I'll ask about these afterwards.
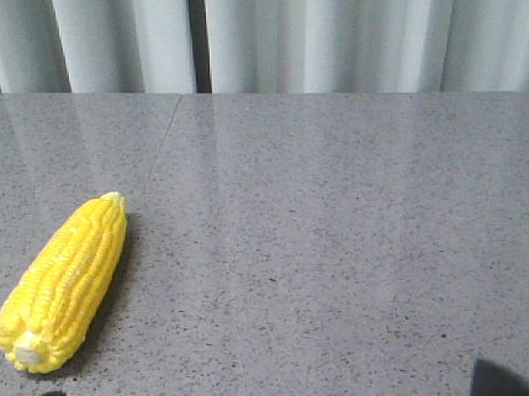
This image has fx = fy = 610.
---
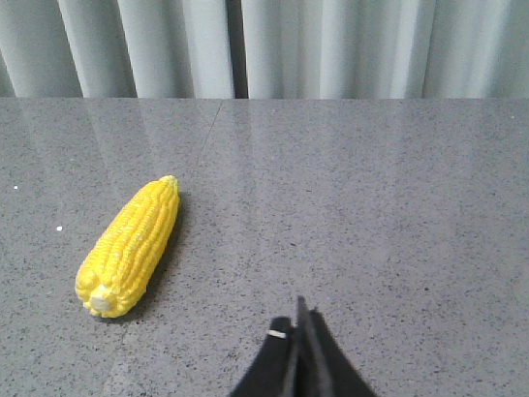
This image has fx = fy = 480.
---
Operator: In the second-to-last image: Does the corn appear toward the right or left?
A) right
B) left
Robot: B
